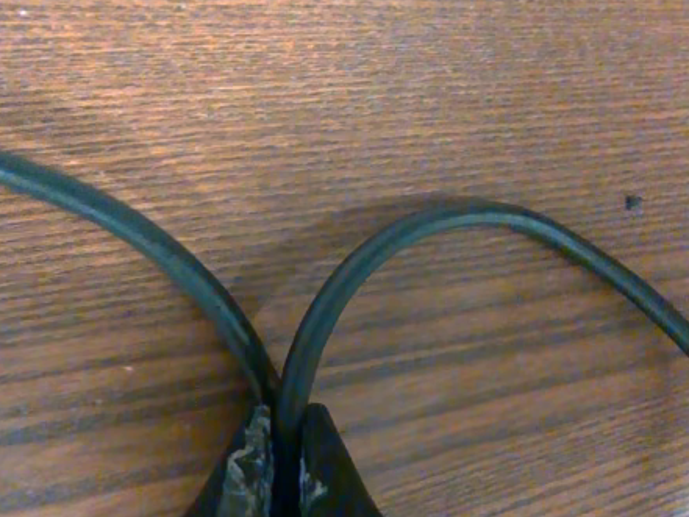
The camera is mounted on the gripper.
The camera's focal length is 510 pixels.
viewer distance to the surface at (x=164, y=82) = 10.4 cm
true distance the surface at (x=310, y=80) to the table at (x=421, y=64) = 3.0 cm
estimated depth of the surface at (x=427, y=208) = 12.3 cm
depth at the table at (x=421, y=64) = 12.8 cm
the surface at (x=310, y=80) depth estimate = 11.6 cm
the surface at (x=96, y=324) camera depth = 9.4 cm
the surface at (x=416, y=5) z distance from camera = 12.9 cm
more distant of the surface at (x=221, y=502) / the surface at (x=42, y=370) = The surface at (x=42, y=370)
